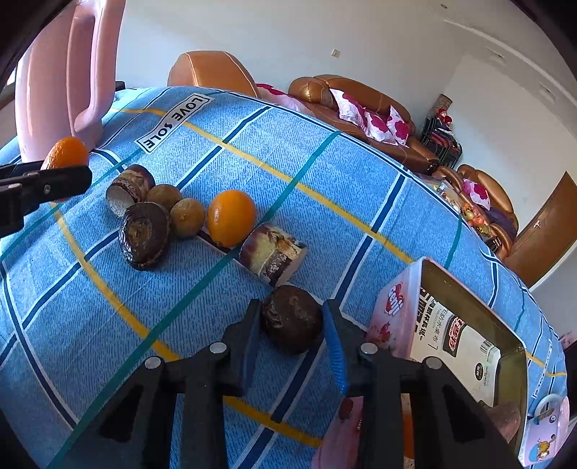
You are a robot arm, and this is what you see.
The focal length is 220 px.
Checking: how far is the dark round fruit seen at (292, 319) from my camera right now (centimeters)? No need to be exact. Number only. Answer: 11
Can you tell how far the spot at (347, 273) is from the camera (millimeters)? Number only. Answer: 166
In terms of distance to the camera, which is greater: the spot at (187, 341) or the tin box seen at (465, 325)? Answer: tin box seen at (465, 325)
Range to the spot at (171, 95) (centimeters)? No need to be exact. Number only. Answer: 20
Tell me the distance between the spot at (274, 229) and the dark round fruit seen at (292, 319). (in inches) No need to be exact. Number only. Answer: 2
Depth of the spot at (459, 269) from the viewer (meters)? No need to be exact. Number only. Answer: 0.17
